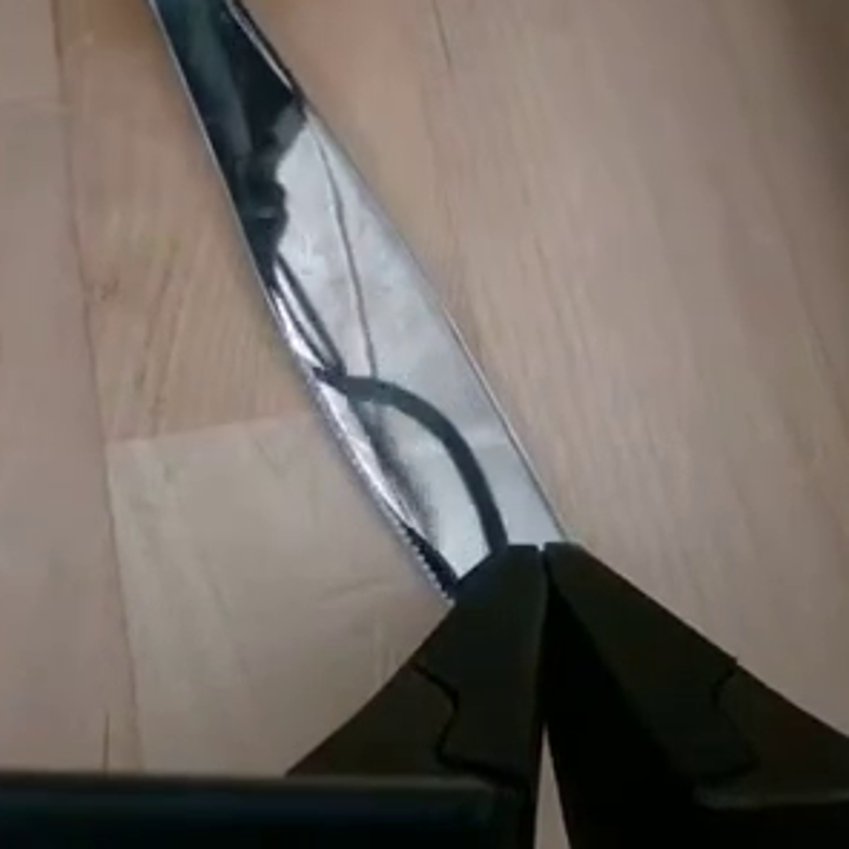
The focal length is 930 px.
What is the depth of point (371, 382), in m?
0.09
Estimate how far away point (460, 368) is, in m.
0.09
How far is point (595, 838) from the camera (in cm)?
8.0
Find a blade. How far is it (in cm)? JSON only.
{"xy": [354, 308], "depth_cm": 9.3}
